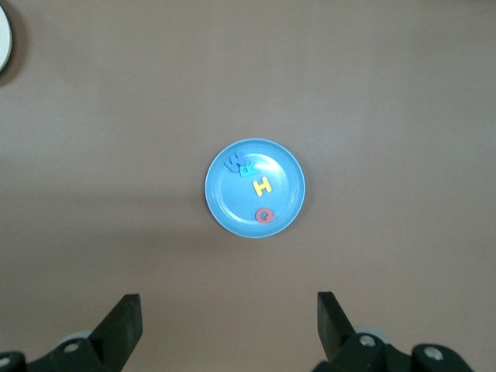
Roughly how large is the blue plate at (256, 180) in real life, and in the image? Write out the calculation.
Physical span ≈ 19.7 cm
Opposite edges: (205, 188), (304, 188)
Span in the image = 304 - 205 = 99 px
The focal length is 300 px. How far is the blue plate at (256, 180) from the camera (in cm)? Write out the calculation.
Distance = focal length · physical span / span in the image = 300 · 19.7 / 99 = 59.7 cm
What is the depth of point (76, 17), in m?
0.592
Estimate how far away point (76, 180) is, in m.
0.620
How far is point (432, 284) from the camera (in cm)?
63.0
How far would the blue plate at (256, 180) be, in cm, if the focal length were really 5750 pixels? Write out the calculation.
Distance = focal length · physical span / span in the image = 5750 · 19.7 / 99 = 1144.2 cm
